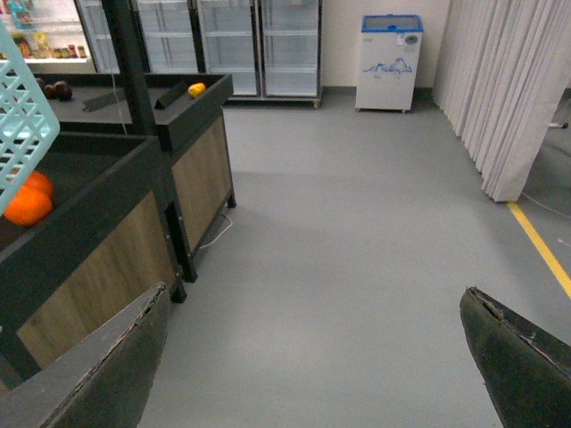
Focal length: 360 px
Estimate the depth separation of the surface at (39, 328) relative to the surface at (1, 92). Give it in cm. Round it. 34 cm
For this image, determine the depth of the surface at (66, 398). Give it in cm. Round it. 6 cm
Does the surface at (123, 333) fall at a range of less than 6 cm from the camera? no
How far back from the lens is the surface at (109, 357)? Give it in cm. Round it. 7 cm
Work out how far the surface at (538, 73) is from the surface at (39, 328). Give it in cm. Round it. 186 cm
